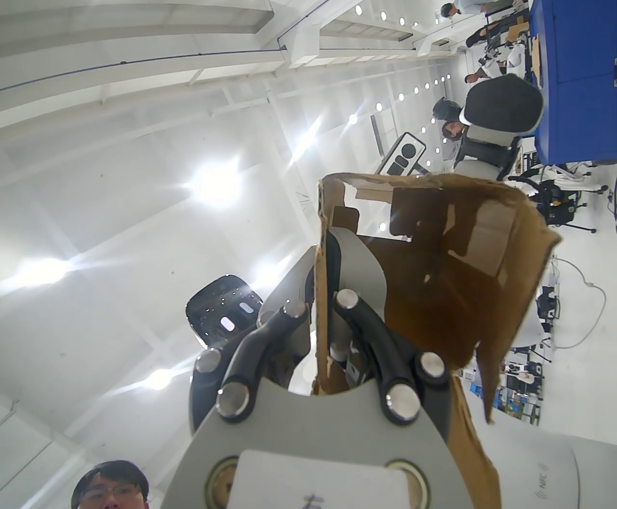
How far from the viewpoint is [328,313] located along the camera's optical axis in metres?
0.096

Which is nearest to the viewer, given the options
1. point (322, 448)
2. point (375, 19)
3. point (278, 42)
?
point (322, 448)

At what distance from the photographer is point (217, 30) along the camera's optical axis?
364.4 cm

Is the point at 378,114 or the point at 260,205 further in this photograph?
the point at 378,114

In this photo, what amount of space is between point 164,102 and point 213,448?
4.521m

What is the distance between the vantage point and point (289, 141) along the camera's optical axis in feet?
14.820

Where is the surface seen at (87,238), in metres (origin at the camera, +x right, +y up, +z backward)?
(-2.995, 0.051, -2.759)

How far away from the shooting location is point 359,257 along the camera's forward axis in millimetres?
105

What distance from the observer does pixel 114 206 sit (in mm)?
2949

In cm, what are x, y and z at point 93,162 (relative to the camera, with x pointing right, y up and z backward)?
(-295.9, 104.6, -278.4)

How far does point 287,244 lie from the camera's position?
4424mm

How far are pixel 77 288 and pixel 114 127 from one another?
2202mm

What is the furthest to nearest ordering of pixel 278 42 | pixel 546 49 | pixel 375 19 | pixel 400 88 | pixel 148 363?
1. pixel 400 88
2. pixel 375 19
3. pixel 278 42
4. pixel 148 363
5. pixel 546 49

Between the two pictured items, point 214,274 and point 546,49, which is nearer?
point 546,49

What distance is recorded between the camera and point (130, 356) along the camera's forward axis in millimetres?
3021

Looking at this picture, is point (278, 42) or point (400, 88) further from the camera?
point (400, 88)

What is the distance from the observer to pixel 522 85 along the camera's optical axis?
0.546ft

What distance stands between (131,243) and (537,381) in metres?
6.862

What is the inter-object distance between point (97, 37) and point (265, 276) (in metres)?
4.129

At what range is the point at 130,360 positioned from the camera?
3.015 metres

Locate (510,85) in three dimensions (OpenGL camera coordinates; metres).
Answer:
(0.150, 0.122, -0.171)

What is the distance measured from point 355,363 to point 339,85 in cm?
639.2

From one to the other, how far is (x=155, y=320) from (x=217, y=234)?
1553 millimetres
